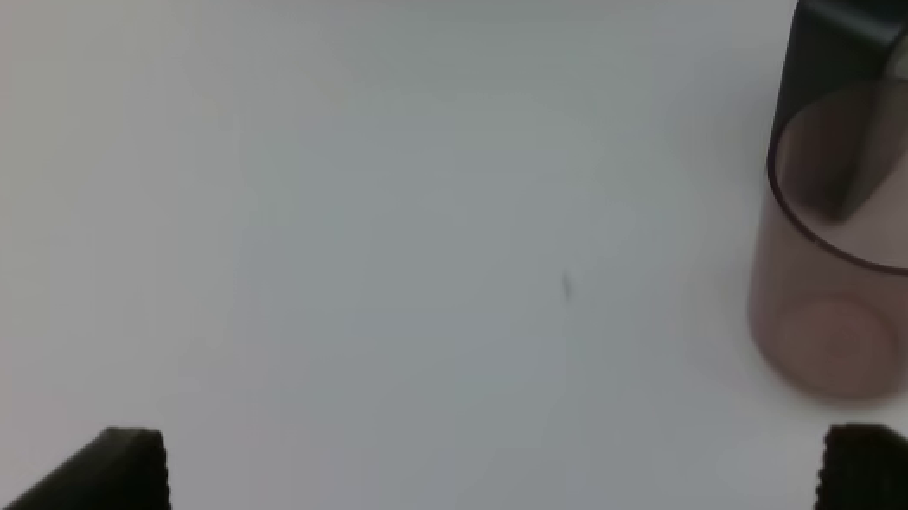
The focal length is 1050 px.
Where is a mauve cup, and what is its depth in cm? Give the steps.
Pixel: (882, 234)
Edges: (861, 397), (904, 82)
Size in the image = √((904 − 861)² + (397 − 82)²) = 318 px
Physical size ≈ 10.4 cm
Distance = focal length × physical size ÷ size in the image = 1050 × 10.4 ÷ 318 = 34.3 cm
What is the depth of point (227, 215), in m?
0.43
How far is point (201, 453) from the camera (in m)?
0.37
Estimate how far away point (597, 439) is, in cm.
36.1
